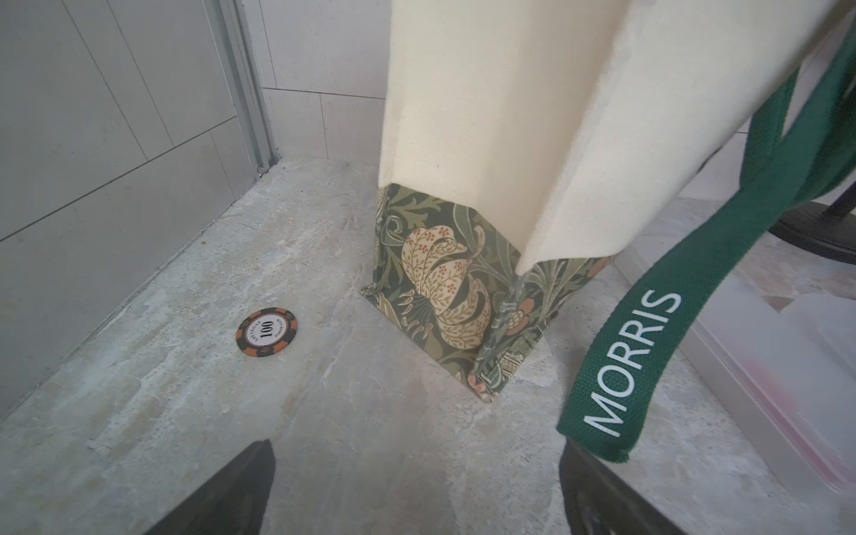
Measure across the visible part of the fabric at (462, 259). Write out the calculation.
Physical span ~ 12.3 cm
Edge pixels: (380, 190), (545, 329)
Span in pixels = sqrt((545 - 380)**2 + (329 - 190)**2) = 216 px
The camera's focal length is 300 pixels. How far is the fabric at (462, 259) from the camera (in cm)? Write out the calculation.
Depth = focal length * physical span / span in pixels = 300 * 12.3 / 216 = 17.1 cm
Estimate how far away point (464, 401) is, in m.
0.18
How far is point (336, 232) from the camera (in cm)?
29.8
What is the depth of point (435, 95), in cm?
14.2
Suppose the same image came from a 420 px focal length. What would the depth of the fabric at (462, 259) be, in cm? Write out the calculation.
Depth = focal length * physical span / span in pixels = 420 * 12.3 / 216 = 23.9 cm
